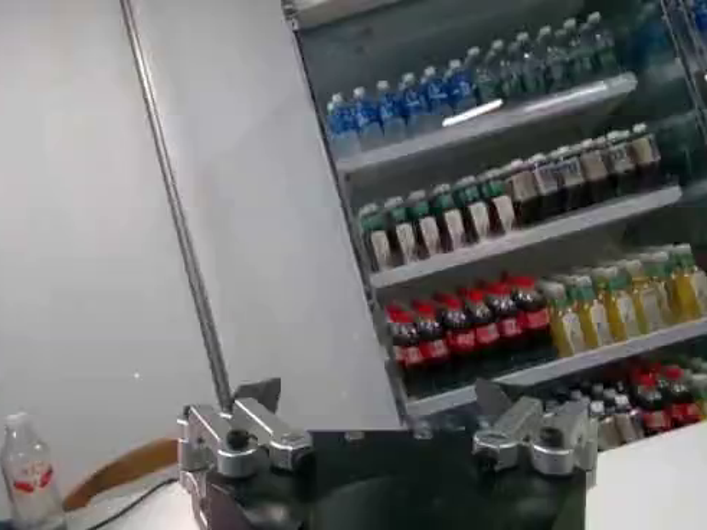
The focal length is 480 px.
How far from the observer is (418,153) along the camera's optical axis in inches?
54.45

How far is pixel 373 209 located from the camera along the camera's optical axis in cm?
134.6

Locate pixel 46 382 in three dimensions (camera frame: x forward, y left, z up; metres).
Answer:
(1.863, 1.219, -0.466)

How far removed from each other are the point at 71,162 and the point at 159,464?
124.6cm

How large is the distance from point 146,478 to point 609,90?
1.909 metres

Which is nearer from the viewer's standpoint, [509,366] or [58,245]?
[509,366]

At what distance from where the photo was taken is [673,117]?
1281 mm

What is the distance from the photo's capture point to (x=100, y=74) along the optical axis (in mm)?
1949

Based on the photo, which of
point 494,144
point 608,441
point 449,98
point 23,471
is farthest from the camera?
point 494,144

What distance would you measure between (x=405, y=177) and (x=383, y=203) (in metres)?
0.280

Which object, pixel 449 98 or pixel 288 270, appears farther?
pixel 288 270

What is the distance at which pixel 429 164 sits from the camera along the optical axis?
154.6 centimetres

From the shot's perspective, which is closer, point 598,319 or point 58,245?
point 598,319

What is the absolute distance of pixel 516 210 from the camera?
1359 mm

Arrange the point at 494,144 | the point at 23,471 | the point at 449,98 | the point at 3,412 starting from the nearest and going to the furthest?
1. the point at 23,471
2. the point at 449,98
3. the point at 494,144
4. the point at 3,412

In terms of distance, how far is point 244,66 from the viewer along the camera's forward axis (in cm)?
194.9

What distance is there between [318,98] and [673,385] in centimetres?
122.4

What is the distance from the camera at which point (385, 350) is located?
1179 mm

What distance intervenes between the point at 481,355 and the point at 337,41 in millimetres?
1030

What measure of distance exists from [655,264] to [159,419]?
1.796 meters

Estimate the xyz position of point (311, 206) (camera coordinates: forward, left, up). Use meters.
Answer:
(1.887, 0.165, 0.230)

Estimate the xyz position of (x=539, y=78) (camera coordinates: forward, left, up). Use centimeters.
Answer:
(138.2, -54.0, 54.1)

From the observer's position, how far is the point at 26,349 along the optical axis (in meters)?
1.868
